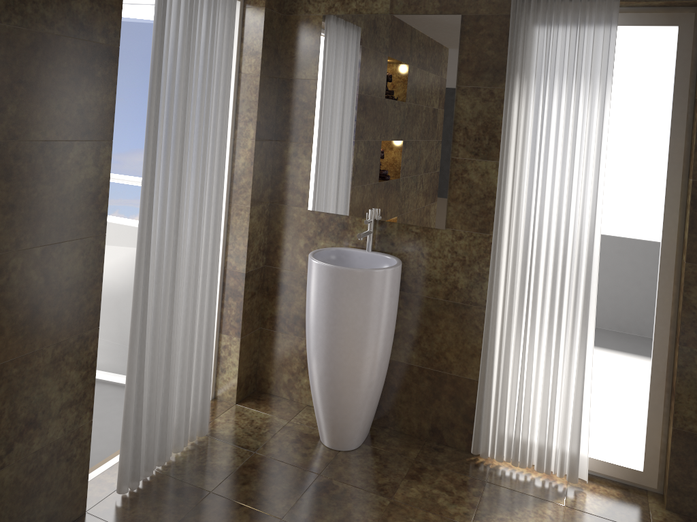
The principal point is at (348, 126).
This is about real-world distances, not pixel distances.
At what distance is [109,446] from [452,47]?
250cm

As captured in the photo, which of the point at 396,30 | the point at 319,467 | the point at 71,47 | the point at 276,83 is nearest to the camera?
the point at 71,47

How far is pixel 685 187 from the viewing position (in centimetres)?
264

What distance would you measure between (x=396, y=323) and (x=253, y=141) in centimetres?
121

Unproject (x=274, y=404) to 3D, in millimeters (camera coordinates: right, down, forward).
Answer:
(-401, 1517, 3196)

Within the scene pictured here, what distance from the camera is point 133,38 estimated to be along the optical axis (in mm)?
3335

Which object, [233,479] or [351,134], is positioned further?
[351,134]

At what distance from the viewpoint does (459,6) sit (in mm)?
2938

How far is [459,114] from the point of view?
2.92 meters

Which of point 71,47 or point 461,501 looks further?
point 461,501

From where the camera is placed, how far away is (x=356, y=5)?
10.4ft

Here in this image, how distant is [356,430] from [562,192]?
1480 mm

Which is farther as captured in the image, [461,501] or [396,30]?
[396,30]

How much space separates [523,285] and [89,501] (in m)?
2.02

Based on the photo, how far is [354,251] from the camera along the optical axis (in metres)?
3.07

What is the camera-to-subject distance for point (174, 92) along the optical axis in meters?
2.46

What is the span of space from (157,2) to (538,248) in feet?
6.53

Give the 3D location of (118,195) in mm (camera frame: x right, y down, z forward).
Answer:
(-1306, 396, 3345)

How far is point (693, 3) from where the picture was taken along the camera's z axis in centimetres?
257

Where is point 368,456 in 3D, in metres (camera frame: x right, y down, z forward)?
(0.09, 1.56, 2.77)

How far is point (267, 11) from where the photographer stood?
318cm

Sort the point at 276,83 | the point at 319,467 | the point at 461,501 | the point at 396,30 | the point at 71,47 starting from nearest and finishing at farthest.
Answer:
the point at 71,47, the point at 461,501, the point at 319,467, the point at 396,30, the point at 276,83

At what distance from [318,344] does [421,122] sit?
1.18 metres
